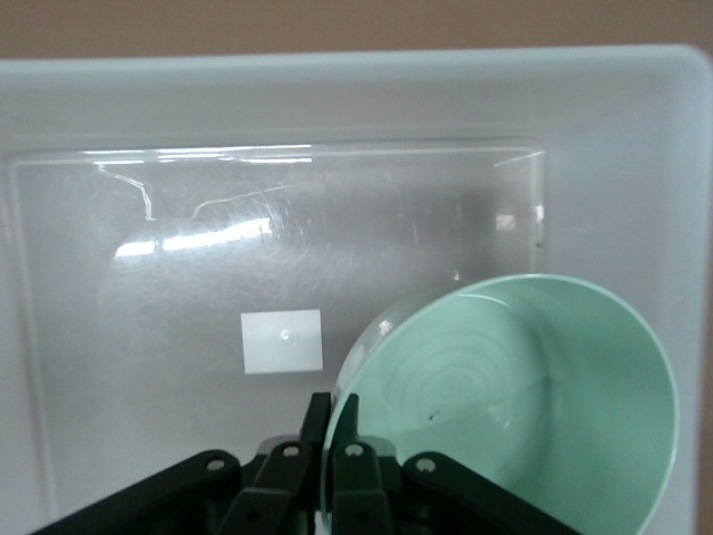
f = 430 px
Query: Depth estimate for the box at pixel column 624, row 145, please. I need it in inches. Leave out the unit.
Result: 7.3
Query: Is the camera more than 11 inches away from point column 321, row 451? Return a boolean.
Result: false
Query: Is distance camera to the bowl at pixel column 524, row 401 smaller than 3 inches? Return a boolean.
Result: false
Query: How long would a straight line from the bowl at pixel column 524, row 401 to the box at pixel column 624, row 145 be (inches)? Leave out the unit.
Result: 4.7
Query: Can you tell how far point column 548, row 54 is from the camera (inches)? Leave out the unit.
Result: 5.8
